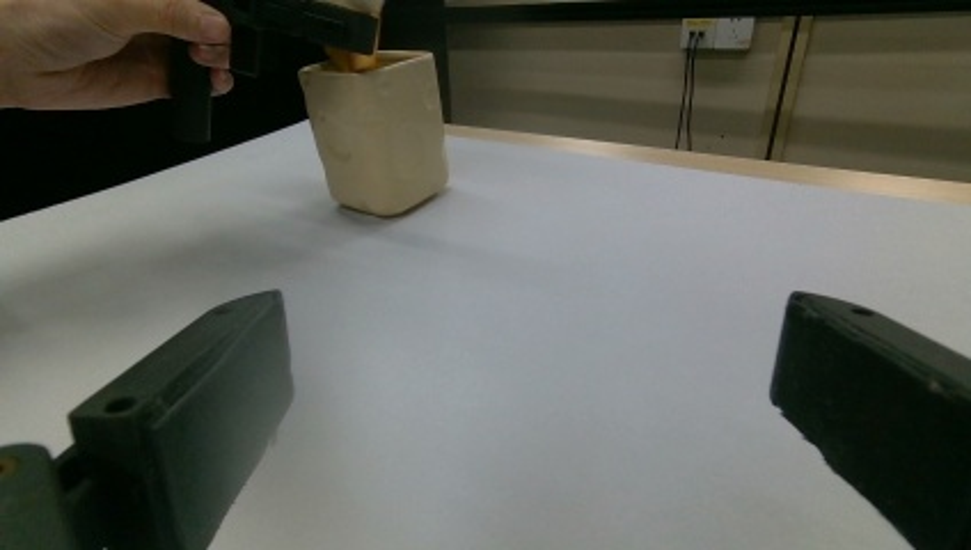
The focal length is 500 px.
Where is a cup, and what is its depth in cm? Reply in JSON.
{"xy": [374, 131], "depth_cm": 34.5}
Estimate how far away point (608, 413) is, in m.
0.20
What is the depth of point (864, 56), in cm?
113.6
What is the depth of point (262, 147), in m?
0.59
